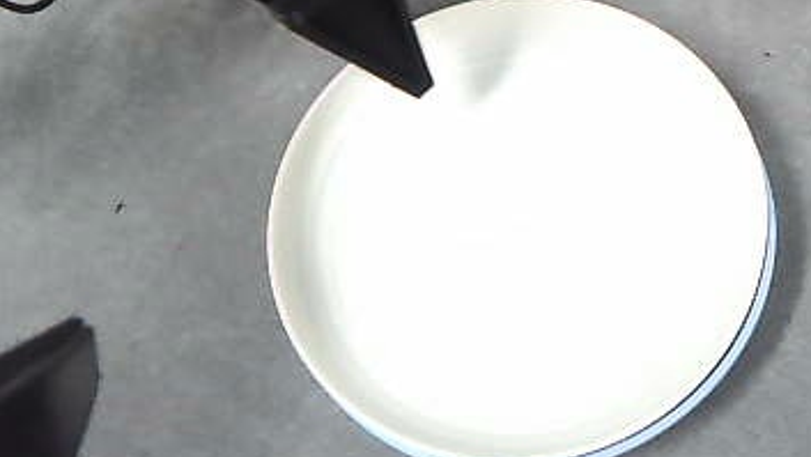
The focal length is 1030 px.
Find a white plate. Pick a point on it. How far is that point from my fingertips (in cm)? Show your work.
Where the fingertips would meet: pixel (483, 348), depth ≈ 12.3 cm
White plate: pixel (520, 253), depth ≈ 43.5 cm
Ahead = object depth - fingertip depth = 43.5 - 12.3 = 31.2 cm
Right of the fingertips ≈ 1.8 cm
Down from the fingertips ≈ 3.5 cm
Distance = sqrt(ahead^2 + right^2 + down^2) = sqrt(31.2^2 + 1.8^2 + 3.5^2) = 31.4 cm
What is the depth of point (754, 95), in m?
0.461
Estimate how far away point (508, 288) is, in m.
0.429
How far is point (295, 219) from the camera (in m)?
0.455
